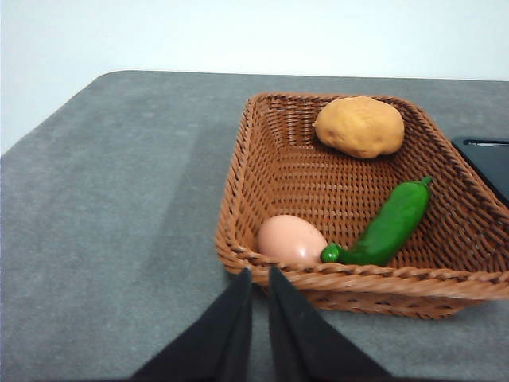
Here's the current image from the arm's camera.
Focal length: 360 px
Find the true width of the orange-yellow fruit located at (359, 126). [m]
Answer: 0.066
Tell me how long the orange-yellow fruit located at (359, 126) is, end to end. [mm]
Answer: 94
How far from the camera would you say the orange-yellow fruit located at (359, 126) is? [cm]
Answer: 37.1
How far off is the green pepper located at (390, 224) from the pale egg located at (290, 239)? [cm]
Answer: 8.3
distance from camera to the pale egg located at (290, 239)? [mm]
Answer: 244
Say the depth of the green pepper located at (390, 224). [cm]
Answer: 27.3
